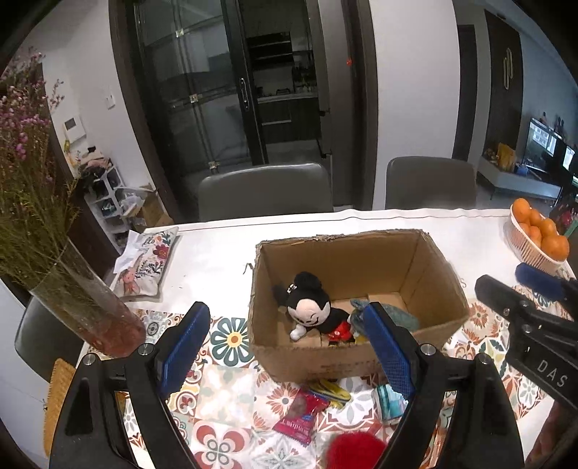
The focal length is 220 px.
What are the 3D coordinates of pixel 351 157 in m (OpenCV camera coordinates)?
(0.471, -0.633, 1.470)

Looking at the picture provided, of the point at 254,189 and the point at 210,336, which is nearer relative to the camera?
the point at 210,336

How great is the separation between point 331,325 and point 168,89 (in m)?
1.58

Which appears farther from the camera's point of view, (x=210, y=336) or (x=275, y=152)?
(x=275, y=152)

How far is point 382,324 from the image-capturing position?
90 millimetres

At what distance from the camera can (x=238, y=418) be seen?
9.62 inches

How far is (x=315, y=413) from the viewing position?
0.22 metres

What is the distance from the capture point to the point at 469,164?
51.7 centimetres

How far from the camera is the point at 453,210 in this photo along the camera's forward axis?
0.51 m

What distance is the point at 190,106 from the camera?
3.714 feet

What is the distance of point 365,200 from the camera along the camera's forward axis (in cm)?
145.3

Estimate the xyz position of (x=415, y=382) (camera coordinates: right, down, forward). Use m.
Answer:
(0.045, 0.047, 0.056)

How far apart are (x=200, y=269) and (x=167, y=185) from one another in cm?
134.8

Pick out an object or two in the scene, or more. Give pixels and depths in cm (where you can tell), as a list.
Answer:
- yellow wrapper (334, 391): 24.4 cm
- glass vase (90, 307)
- cardboard box (415, 260): 29.2 cm
- black-and-white mouse plush toy (313, 310): 27.9 cm
- red snack packet (298, 419): 22.0 cm

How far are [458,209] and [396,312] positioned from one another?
47.3cm

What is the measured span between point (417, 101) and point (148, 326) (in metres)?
1.56

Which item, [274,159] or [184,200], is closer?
[184,200]

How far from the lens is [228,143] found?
4.383ft
